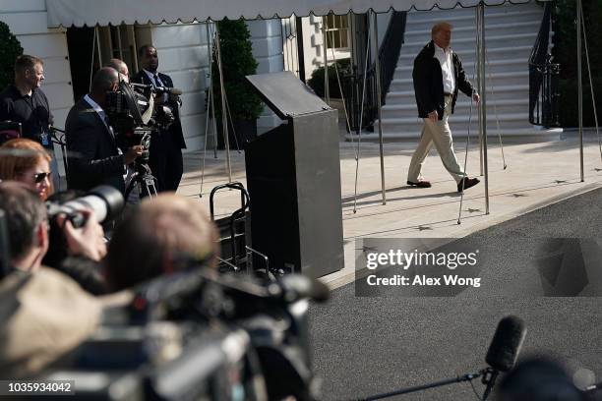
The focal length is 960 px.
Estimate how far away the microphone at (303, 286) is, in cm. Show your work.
Opposite edges: (281, 286), (329, 288)
True span parallel to the image plane: about 9.5 cm
Span in the image = sqrt((329 - 281)^2 + (288 - 286)^2) = 48 px
Distance = focal length * true span / span in the image = 960 * 9.5 / 48 = 190.0 cm
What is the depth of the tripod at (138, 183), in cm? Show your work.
Opposite edges: (140, 158), (140, 199)
True span parallel to the image plane: about 34.5 cm
Span in the image = 199 - 158 = 41 px
Distance = focal length * true span / span in the image = 960 * 34.5 / 41 = 807.8 cm
